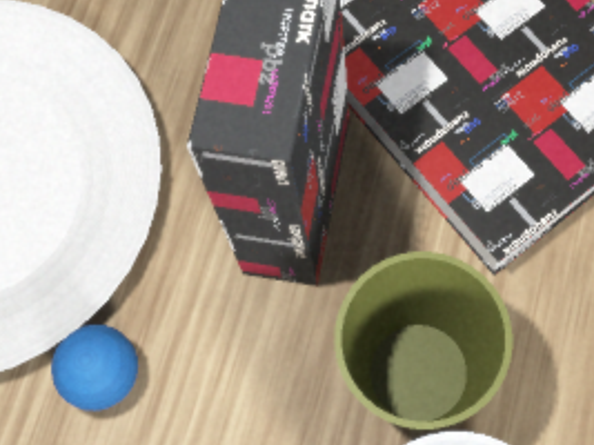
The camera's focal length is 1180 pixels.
estimated depth of the surface at (56,41): 0.63 m.
the surface at (481,232) camera range: 0.57 m.
estimated depth of the surface at (248,366): 0.59 m.
distance the surface at (452,357) to the surface at (588,176): 0.11 m.
the surface at (452,357) z-depth: 0.58 m.
